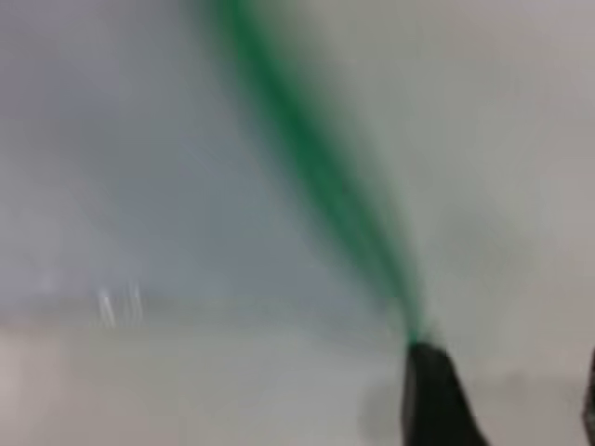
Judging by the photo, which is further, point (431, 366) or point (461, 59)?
point (461, 59)

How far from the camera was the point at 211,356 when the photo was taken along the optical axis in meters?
0.219

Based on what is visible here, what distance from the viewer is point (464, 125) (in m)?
0.234

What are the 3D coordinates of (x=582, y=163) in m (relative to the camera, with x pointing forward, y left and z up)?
(0.225, -0.114, 0.025)

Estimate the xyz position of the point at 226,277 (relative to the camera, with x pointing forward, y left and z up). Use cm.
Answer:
(22.2, 2.6, -2.0)

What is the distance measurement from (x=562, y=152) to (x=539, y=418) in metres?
0.103

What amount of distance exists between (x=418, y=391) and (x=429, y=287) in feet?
0.392

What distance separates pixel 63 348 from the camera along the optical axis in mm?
226

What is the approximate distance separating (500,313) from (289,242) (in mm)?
84

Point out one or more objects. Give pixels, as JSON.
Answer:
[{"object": "strip", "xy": [316, 167]}]

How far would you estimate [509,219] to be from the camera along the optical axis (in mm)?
222

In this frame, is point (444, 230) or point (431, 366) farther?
point (444, 230)

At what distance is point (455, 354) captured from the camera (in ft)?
0.695

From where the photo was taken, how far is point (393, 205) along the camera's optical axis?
223 millimetres

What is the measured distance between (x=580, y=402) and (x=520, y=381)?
0.070ft

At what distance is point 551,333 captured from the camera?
211 millimetres

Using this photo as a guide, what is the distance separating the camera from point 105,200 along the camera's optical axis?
0.241 metres
